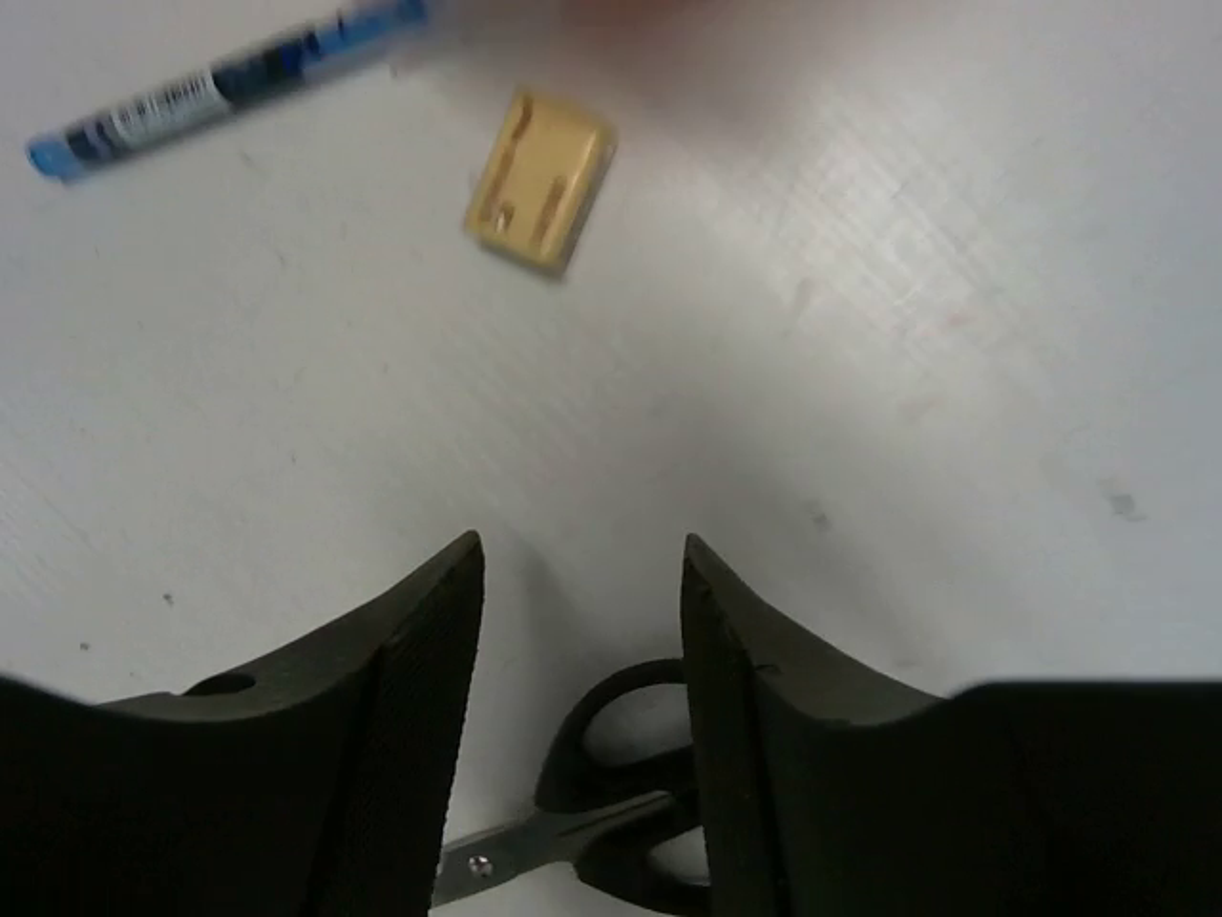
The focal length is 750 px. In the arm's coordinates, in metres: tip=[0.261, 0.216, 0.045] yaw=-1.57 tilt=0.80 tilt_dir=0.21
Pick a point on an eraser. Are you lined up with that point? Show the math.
Eraser: at (541, 182)
Spot straight below the gripper: (610, 526)
Offset right in the picture ≈ -0.012 m
Offset up in the picture ≈ 0.076 m
Picture right, in the arm's axes = (cos(yaw), sin(yaw)) = (cos(-1.57), sin(-1.57)) = (0.001, -1.000)
Picture up, in the arm's axes = (-sin(yaw), cos(yaw)) = (1.000, 0.001)
Move = offset right × picture right + offset up × picture up = -0.012 × (0.001, -1.000) + 0.076 × (1.000, 0.001) = (0.076, 0.012) m
New position = tip + move = (0.261, 0.216) + (0.076, 0.012) = (0.337, 0.228) m
Length of the move = √(0.076² + 0.012²) = 0.077 m
Lined up (within 0.02 m)? 0.077 ≥ 0.02, so no
